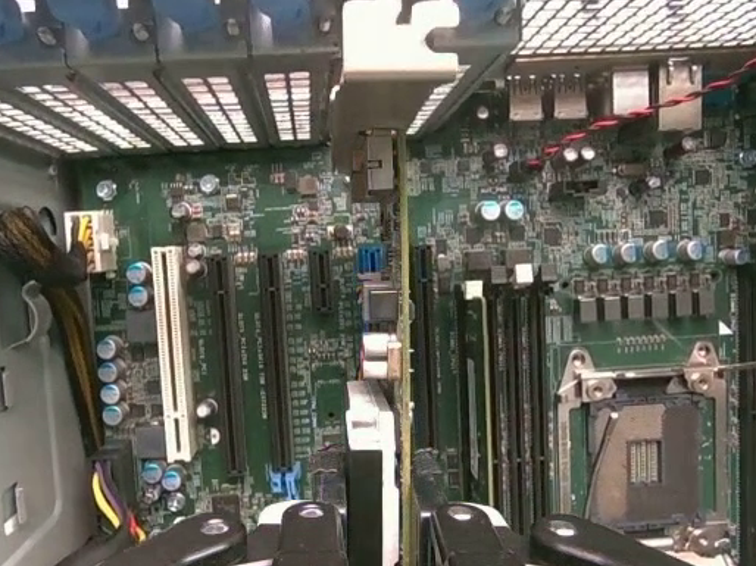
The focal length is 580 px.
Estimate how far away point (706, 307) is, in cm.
24.2
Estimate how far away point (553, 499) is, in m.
0.250
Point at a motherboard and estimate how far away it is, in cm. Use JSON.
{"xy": [571, 288], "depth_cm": 24.6}
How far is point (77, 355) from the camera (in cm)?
22.5
